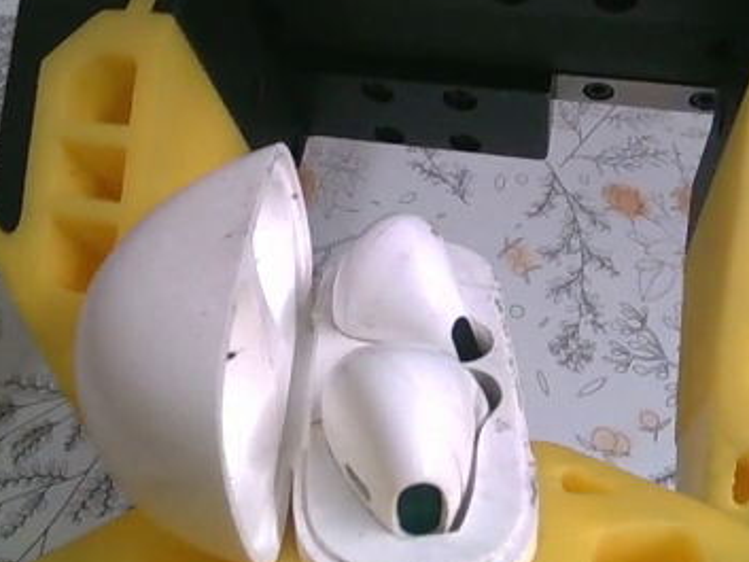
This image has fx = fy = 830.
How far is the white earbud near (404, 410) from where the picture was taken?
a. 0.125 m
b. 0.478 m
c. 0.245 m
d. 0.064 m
d.
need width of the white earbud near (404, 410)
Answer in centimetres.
1.2 cm
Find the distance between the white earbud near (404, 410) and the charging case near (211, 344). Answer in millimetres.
16 mm
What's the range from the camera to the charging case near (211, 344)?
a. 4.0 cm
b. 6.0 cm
b.
